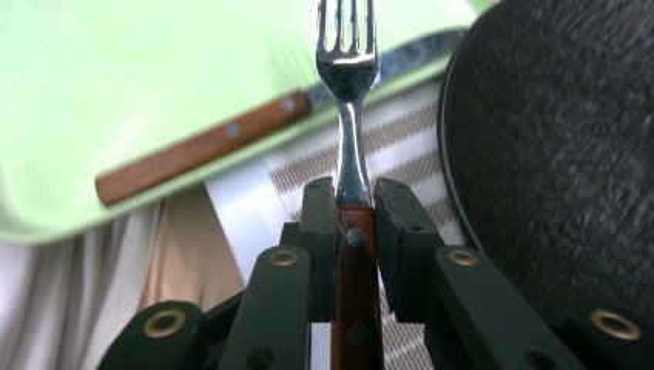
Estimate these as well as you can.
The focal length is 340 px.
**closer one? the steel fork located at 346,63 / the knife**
The steel fork

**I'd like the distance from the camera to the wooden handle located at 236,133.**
About 147 mm

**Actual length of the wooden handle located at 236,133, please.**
About 97 mm

